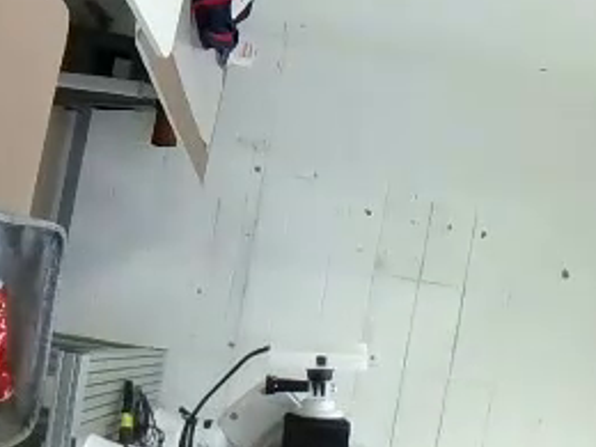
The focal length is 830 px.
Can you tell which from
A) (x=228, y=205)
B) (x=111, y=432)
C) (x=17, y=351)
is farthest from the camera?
(x=228, y=205)

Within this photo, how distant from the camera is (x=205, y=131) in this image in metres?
3.055

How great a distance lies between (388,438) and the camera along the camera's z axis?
3.423 m

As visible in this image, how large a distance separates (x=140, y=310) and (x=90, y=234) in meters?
0.416

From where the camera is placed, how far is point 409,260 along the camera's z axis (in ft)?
11.533

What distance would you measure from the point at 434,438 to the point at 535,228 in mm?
997

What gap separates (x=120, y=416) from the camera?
2251 mm

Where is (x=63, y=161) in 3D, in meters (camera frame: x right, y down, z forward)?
(-1.038, -0.289, 3.591)

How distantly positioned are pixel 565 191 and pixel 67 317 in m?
2.248

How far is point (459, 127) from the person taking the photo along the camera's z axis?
3544mm

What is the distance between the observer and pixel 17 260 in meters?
0.834

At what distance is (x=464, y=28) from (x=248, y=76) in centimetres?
98.5

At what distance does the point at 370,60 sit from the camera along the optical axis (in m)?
3.611

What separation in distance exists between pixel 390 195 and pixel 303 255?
453mm

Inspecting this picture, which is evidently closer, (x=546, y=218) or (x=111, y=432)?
(x=111, y=432)

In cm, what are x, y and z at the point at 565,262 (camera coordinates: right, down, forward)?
(114.0, 14.9, 342.5)

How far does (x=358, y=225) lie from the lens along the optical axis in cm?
355.8

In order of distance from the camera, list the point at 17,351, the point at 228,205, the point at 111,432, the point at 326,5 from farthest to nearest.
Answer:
the point at 228,205 > the point at 326,5 > the point at 111,432 > the point at 17,351

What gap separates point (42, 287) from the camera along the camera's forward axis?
2.735ft

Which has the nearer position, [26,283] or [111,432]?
[26,283]

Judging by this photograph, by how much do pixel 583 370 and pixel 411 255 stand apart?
88.8cm

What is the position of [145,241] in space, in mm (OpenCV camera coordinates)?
(-672, 75, 3630)

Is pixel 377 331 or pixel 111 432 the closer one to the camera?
pixel 111 432
